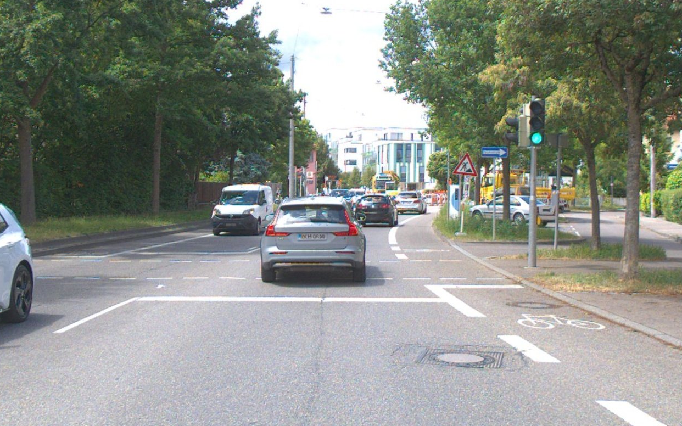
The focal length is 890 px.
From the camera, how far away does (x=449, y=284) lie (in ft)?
50.3

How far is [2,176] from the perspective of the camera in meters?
34.4

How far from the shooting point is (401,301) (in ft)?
42.6

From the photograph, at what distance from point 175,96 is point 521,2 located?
94.3 feet

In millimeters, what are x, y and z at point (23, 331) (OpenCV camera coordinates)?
(-3671, 1311, 10139)

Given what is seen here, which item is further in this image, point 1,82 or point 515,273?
point 1,82

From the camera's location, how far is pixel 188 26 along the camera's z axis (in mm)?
36984

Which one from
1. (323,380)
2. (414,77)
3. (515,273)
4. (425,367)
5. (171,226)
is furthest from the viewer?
(171,226)

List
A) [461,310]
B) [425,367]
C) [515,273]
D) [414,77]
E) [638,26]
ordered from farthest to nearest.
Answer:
[414,77] > [515,273] > [638,26] > [461,310] > [425,367]

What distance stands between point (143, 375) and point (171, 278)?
9.09 meters

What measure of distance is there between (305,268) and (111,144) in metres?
28.6

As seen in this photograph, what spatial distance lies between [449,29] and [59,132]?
16244 millimetres

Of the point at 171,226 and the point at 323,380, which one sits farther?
the point at 171,226

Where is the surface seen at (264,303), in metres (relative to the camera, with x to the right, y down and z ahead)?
(-1.08, 1.22, 12.50)

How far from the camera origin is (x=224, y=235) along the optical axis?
3209 centimetres

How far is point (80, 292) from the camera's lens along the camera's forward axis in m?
14.2

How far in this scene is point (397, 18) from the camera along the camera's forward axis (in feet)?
101

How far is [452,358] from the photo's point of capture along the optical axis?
854 cm

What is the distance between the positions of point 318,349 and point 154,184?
39218 millimetres

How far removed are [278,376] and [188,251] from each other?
16393 mm

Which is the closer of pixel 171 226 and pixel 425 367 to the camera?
pixel 425 367

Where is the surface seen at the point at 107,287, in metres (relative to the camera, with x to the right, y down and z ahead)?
(-4.00, 1.21, 15.09)

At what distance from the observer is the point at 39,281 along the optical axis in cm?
1102
